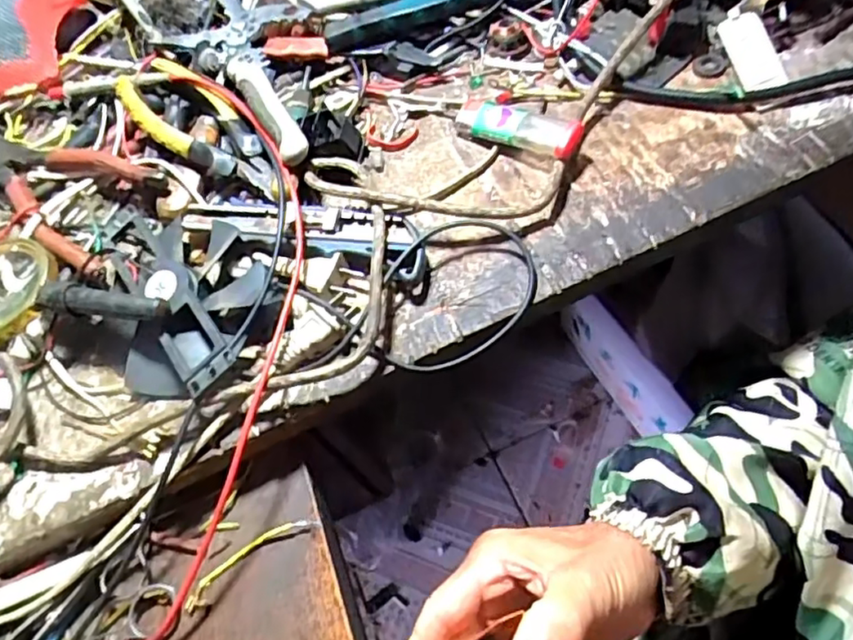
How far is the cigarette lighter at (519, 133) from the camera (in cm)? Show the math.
Opposite edges: (456, 115), (578, 142)
Real size: about 7.7 cm
Size in pixels = sqrt((578 - 456)^2 + (142 - 115)^2) = 125 px
Focal length: about 640 px
Distance = focal length * real size / size in pixels = 640 * 7.7 / 125 = 39.4 cm
